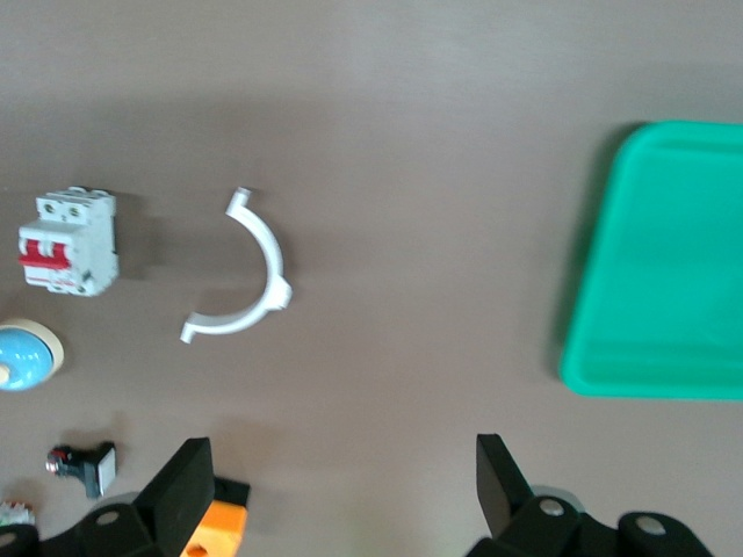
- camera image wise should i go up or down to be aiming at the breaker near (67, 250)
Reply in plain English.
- The gripper should go up.
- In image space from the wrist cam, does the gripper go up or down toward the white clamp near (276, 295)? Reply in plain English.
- It's up.
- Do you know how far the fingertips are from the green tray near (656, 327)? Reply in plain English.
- About 415 millimeters from the green tray near (656, 327).
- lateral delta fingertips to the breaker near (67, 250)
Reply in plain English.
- About 211 millimeters to the left.
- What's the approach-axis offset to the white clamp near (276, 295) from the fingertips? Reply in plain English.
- Estimated 241 millimeters.
